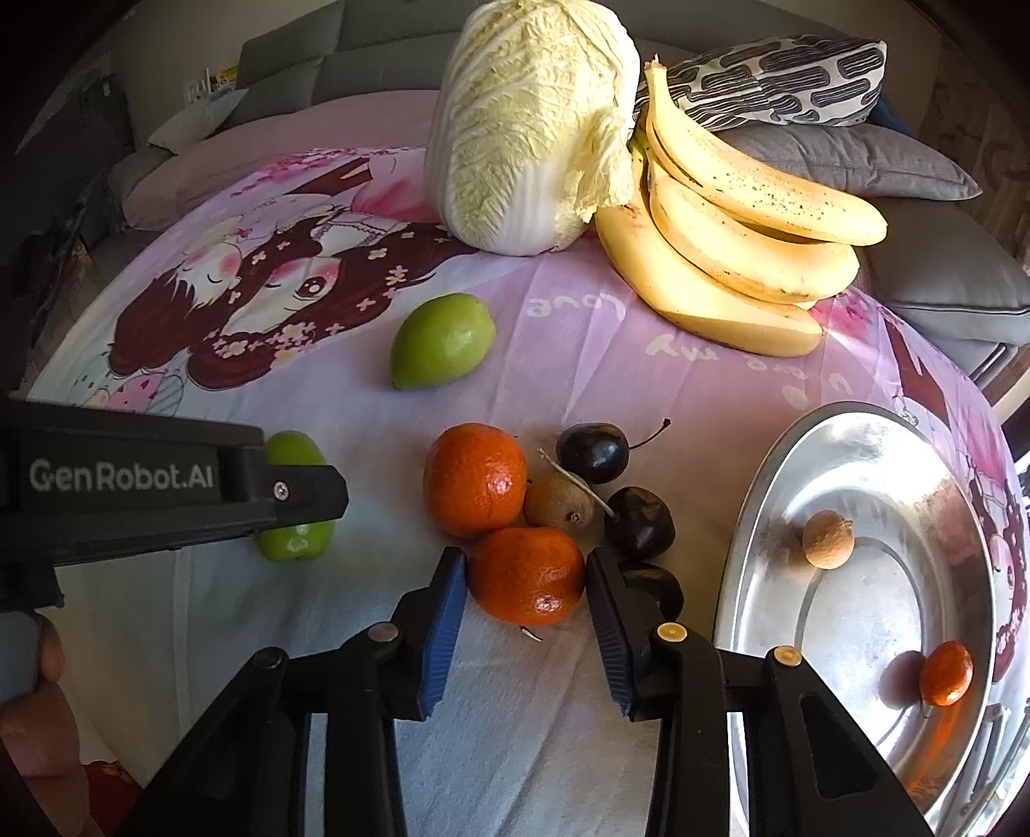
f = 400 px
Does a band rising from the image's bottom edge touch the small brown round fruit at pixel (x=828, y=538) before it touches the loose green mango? yes
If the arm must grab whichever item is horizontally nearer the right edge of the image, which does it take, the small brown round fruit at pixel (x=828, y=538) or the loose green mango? the small brown round fruit
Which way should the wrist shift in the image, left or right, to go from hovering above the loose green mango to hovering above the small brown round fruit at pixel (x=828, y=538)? right
